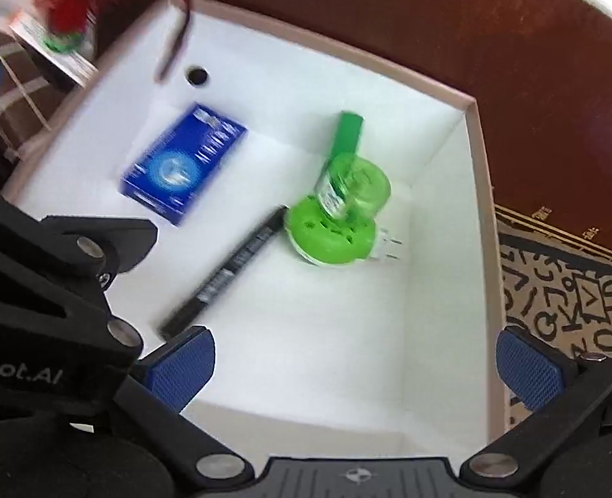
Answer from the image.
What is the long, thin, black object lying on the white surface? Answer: It appears to be a black marker pen.
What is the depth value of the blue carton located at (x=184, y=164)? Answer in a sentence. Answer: In this image, the depth of the blue carton located at (x=184, y=164) is roughly 0.351 m.
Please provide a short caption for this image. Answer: Gripper above household items in a white box
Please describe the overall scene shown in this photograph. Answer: The photograph looks down into an open box with a white interior that holds a few small items, including a blue carton, a black marker and a bright green plug-in device. Black gripper jaws with blue pads are visible in the foreground. A reddish-brown surface and a piece of brown material printed with black letters can be seen outside the box.
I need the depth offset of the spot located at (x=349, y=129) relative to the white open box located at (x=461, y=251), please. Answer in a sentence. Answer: The difference in camera distance, the spot located at (x=349, y=129) minus the white open box located at (x=461, y=251), is 0.065 m.
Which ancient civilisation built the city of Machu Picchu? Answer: The Inca civilisation
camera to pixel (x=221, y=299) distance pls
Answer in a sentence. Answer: In this image, the depth of pixel (x=221, y=299) is roughly 0.322 m.
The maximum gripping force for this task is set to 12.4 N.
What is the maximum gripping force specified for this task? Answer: The maximum gripping force is specified as 12.4 N.
